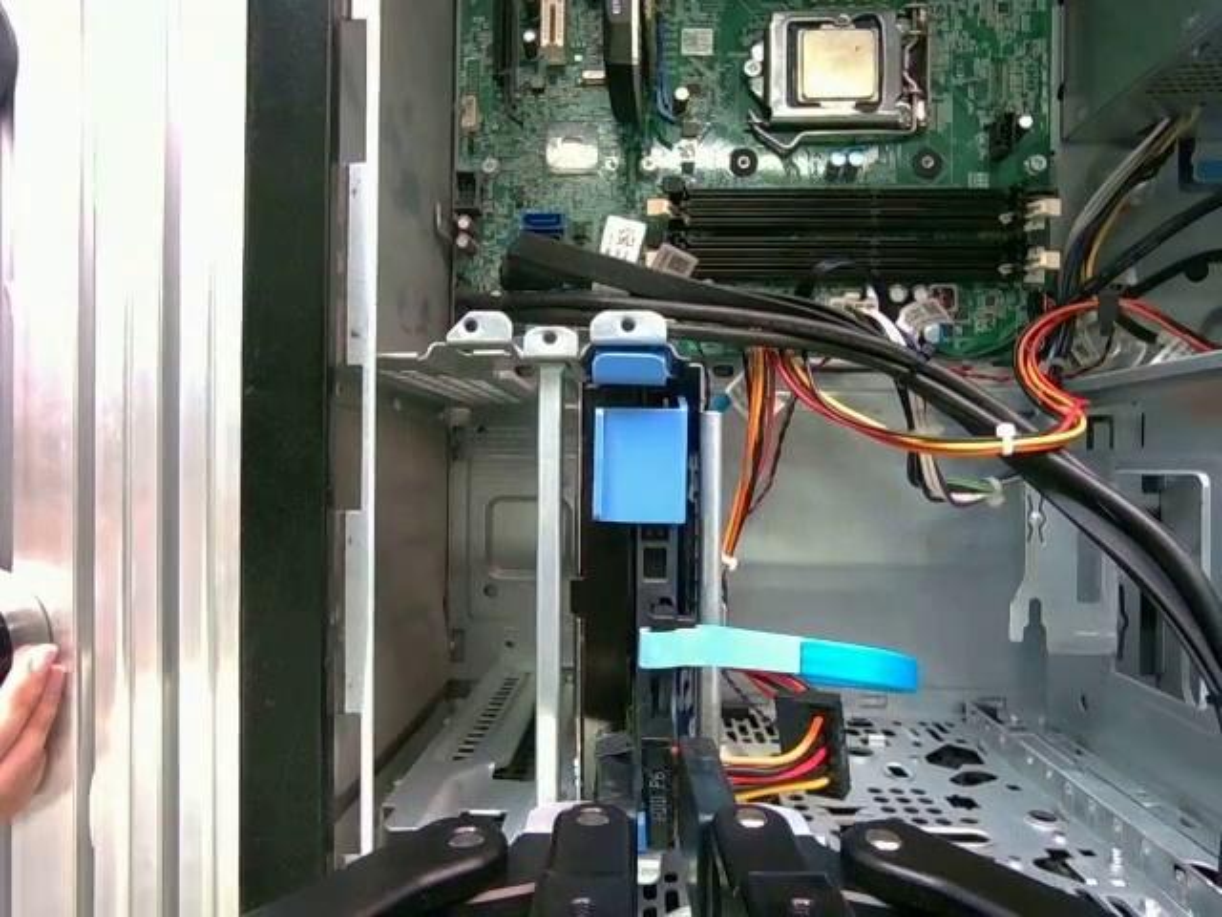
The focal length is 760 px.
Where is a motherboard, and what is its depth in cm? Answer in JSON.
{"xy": [778, 144], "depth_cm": 31.1}
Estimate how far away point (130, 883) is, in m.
0.342
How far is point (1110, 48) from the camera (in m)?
0.285
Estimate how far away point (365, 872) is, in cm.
9.3
